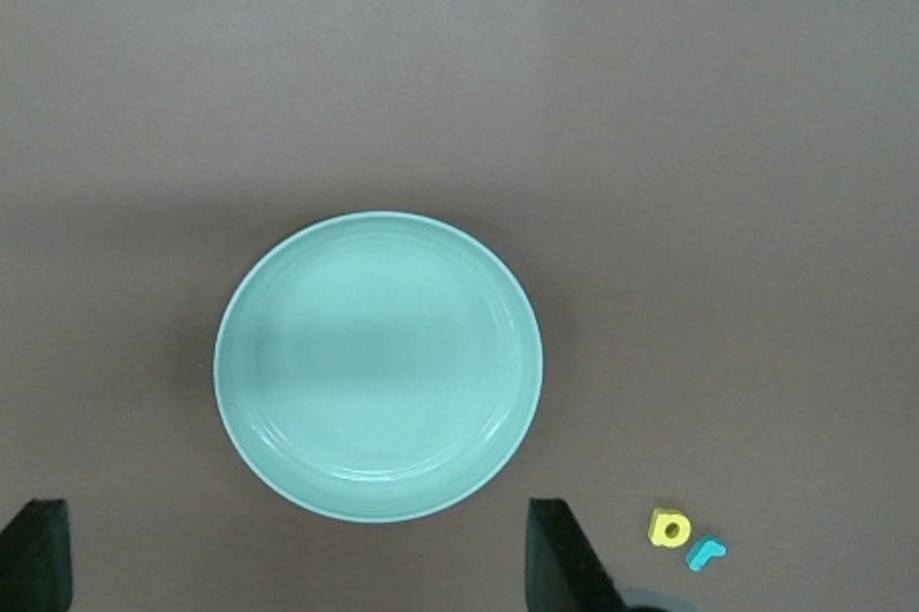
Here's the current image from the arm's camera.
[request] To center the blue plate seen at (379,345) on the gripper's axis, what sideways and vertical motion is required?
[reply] 2.9 centimeters right; 4.2 centimeters down
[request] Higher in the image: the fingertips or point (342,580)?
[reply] the fingertips
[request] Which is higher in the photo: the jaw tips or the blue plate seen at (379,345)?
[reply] the blue plate seen at (379,345)
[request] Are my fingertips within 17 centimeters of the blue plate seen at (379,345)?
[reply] no
